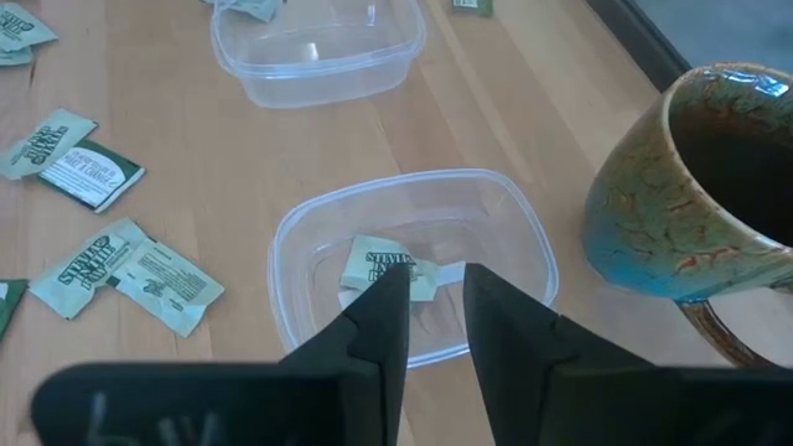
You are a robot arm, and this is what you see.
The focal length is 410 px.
the small green-white packet near [92, 174] approach-axis distance ahead of gripper - 6.4 inches
the green packet near [22, 30] approach-axis distance ahead of gripper - 9.8 inches
claw alignment to the green packet near [22, 30] - left 11.9 inches and up 3.4 inches
